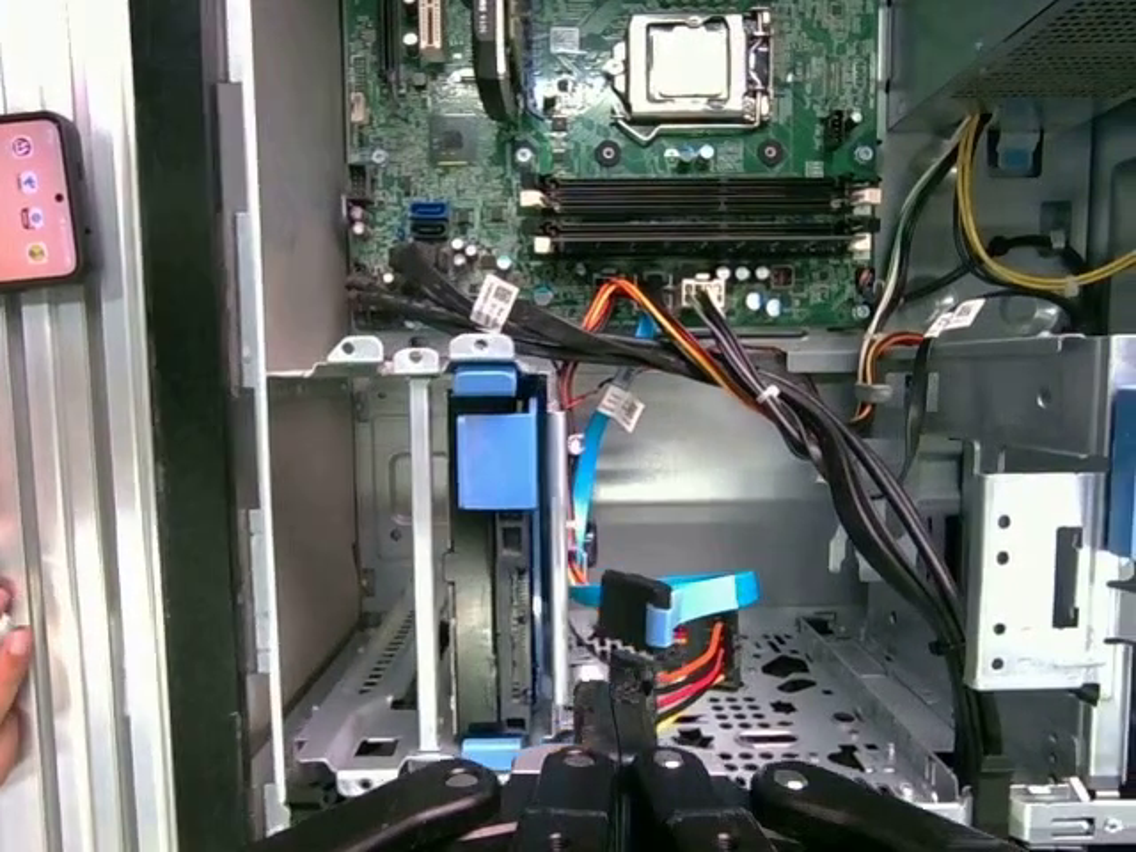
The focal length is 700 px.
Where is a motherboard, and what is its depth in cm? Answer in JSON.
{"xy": [671, 146], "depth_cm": 32.1}
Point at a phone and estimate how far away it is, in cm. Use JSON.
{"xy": [45, 231], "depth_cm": 32.8}
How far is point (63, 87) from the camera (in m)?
0.335
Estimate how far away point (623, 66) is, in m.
0.318
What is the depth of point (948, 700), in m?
0.267
